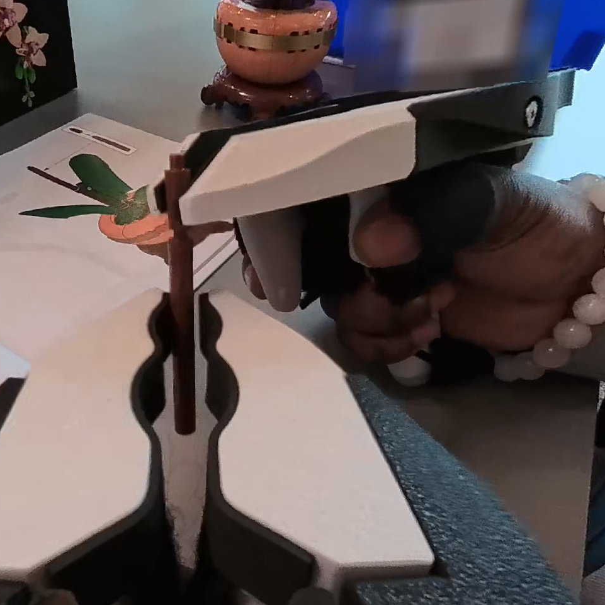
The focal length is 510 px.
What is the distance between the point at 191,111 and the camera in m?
0.382

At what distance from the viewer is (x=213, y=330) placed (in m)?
0.110

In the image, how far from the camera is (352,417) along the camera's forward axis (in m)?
0.089

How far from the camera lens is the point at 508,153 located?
19.2 cm

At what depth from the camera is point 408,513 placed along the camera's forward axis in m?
0.074

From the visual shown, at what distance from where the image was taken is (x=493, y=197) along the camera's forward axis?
0.151m

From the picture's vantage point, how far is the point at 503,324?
8.03 inches

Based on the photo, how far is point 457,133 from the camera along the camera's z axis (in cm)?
13.6
